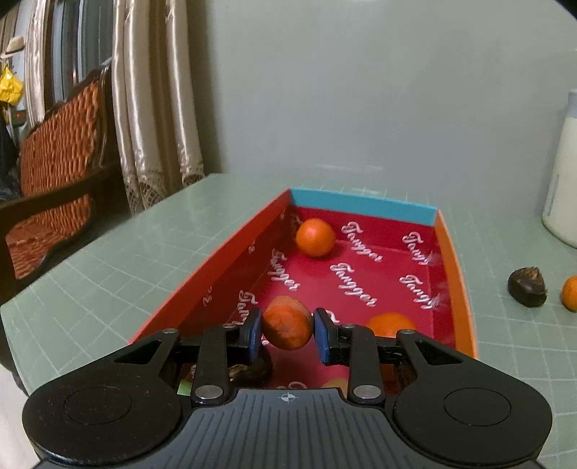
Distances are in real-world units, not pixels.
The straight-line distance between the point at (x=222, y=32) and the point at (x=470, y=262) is 66.2 cm.
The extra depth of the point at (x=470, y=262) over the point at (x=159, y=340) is 16.9 cm.
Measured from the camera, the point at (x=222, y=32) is 46.4 cm away.
